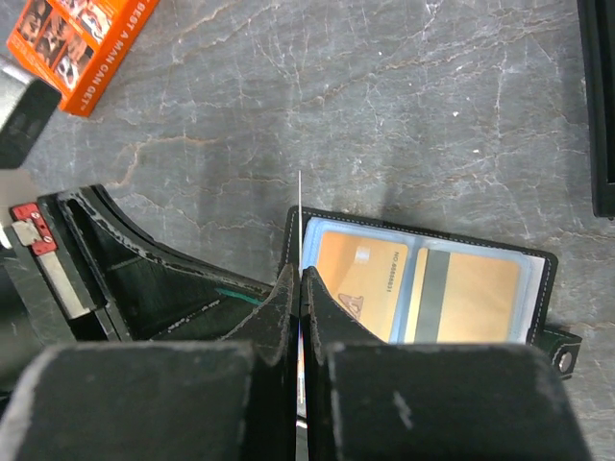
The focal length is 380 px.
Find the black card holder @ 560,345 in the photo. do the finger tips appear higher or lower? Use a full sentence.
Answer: In the photo, the finger tips appear higher than the black card holder @ 560,345.
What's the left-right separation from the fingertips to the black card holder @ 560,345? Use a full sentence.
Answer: In the left-right direction, the black card holder @ 560,345 is displaced from the claw by 0.134 m to the right.
